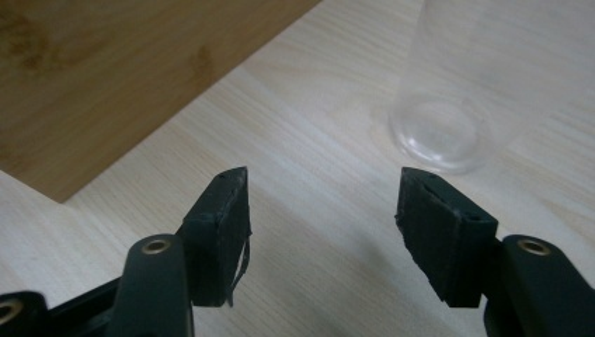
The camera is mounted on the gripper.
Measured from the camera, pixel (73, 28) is 9.3 cm away.
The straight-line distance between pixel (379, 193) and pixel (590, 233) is 8.4 cm.
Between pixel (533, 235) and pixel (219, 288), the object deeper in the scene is pixel (533, 235).
